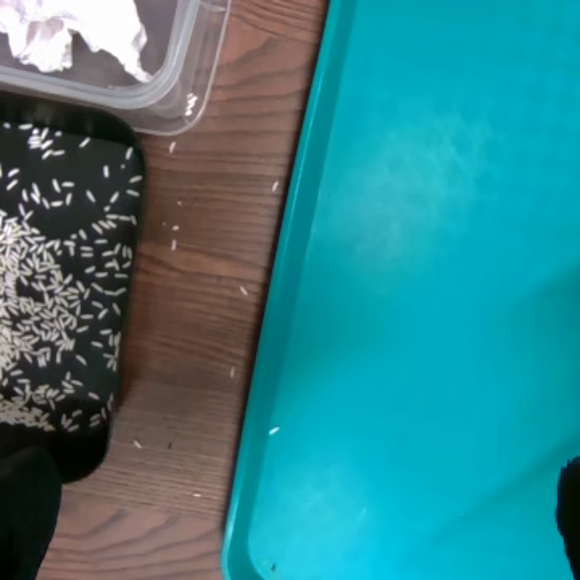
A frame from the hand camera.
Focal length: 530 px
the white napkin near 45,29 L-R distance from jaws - Left: 0.123 m.
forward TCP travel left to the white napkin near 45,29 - 0.200 m.
